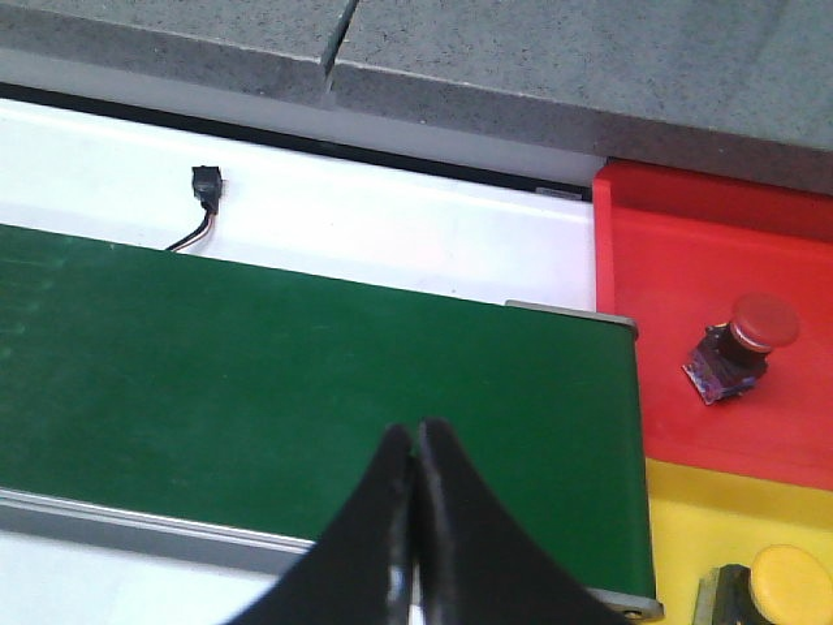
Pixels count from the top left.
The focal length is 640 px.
**Which lateral direction should the end effector move to get clear of the yellow tray at 712,520?**
left

**In the wrist camera's frame, what's the left/right, up/down and forward/back translation from the green conveyor belt at 215,391 to the red button at 764,318?**
right 30.4 cm, up 3.6 cm, forward 4.7 cm

**Using the yellow tray at 712,520 as the origin, is the red button up or down along the image's vertical axis?**
up

**After the gripper moves 50 cm in its pointing direction, are the fingertips short of the point level with the yellow tray at 712,520?**
no

